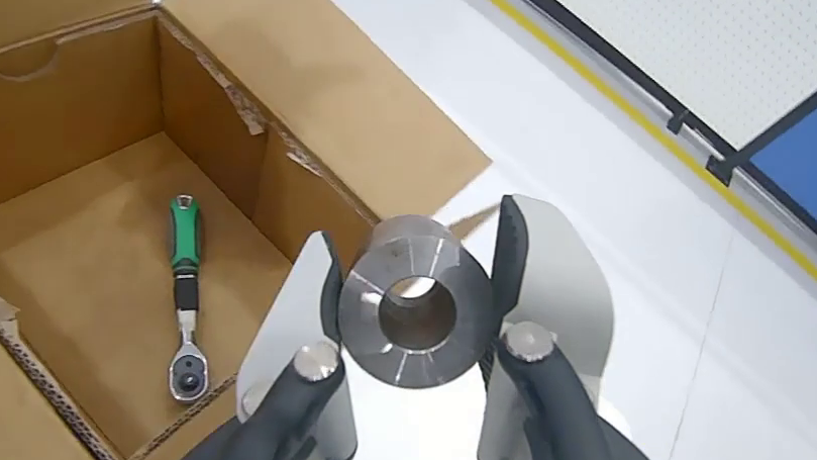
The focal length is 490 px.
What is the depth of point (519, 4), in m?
2.307
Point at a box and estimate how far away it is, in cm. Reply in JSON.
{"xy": [13, 138], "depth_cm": 39.5}
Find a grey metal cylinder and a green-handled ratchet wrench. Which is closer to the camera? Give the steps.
Grey metal cylinder: at (417, 324), depth ~ 11.6 cm
Green-handled ratchet wrench: at (189, 371), depth ~ 40.7 cm
Compare the depths: 11.6 < 40.7
Closer: grey metal cylinder
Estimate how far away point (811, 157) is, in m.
2.024
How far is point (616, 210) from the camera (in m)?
1.762
